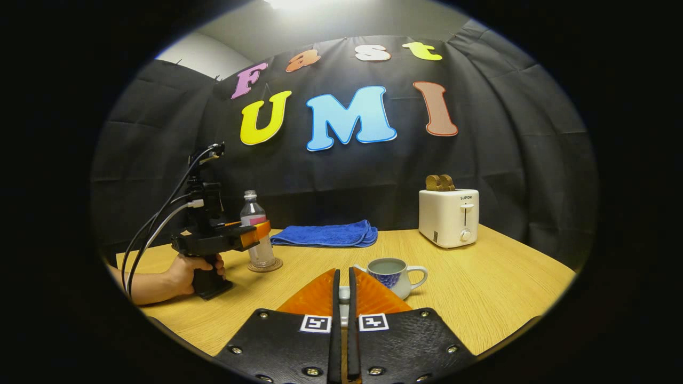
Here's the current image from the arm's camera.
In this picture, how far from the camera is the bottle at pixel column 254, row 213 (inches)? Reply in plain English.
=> The bottle at pixel column 254, row 213 has a depth from the camera of 12.7 inches.
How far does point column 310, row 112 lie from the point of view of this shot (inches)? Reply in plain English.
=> Point column 310, row 112 is at a depth of 25.7 inches.
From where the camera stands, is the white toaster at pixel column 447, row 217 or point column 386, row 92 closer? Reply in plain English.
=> When the white toaster at pixel column 447, row 217 and point column 386, row 92 are compared by distance to the camera, the closer is the white toaster at pixel column 447, row 217.
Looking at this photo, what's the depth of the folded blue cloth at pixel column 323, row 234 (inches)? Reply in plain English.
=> From where the picture was taken, the folded blue cloth at pixel column 323, row 234 is about 21.4 inches away.
